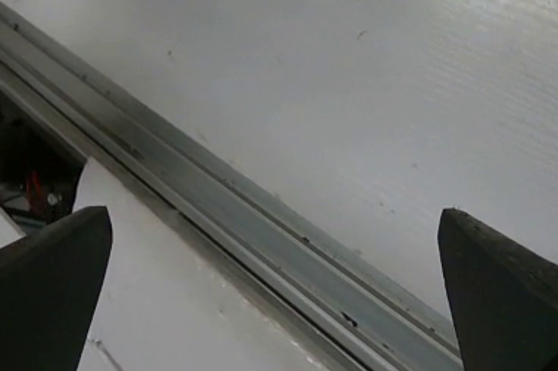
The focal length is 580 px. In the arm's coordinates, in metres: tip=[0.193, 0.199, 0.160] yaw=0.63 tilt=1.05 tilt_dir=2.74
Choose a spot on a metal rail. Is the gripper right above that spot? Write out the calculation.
Metal rail: at (385, 330)
Where the gripper would land: (498, 181)
Gap right in the image ≈ -0.061 m
Gap up in the image ≈ -0.082 m
Image right, in the arm's axes = (cos(yaw), sin(yaw)) = (cos(0.63), sin(0.63)) = (0.808, 0.589)
Image up, in the arm's axes = (-sin(yaw), cos(yaw)) = (-0.589, 0.808)
Move = gap right × image right + gap up × image up = -0.061 × (0.808, 0.589) + (-0.082) × (-0.589, 0.808) = (-0.001, -0.102) m
Goal = tip + move = (0.193, 0.199) + (-0.001, -0.102) = (0.192, 0.097) m
Distance to move = √((-0.001)² + (-0.102)²) = 0.102 m
Lined up (within 0.02 m)? 0.102 ≥ 0.02, so no
